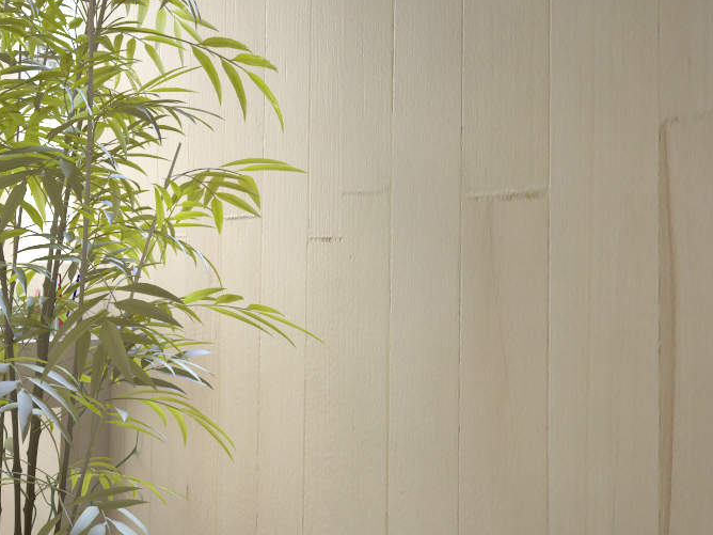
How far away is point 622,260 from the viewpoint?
1.18 m

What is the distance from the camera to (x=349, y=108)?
169 cm

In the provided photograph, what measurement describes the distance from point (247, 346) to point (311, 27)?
67cm

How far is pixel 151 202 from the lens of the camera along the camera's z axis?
2.44m

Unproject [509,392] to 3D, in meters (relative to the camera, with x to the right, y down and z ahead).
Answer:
(0.22, 0.18, 1.35)

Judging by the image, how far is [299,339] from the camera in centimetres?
183

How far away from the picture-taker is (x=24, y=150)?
1199mm

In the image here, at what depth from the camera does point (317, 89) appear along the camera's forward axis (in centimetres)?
178

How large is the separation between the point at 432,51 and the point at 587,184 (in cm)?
40

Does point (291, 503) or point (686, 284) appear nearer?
point (686, 284)

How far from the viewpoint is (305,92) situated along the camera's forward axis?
5.97 feet

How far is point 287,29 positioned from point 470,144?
623 mm

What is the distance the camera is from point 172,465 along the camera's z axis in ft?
7.55

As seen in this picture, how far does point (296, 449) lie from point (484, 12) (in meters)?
0.90

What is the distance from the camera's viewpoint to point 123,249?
5.27 ft

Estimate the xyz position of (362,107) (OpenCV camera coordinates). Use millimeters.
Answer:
(10, -283, 1661)

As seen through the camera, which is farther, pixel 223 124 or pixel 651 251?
pixel 223 124

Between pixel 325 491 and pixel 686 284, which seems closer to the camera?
pixel 686 284

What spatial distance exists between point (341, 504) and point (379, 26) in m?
0.85

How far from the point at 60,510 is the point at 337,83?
86 cm

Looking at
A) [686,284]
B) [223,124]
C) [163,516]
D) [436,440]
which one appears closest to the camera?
[686,284]

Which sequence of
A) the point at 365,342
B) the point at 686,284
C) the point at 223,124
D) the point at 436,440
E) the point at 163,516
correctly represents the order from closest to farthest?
1. the point at 686,284
2. the point at 436,440
3. the point at 365,342
4. the point at 223,124
5. the point at 163,516

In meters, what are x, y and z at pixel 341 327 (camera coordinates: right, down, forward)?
(-0.03, 0.11, 1.71)
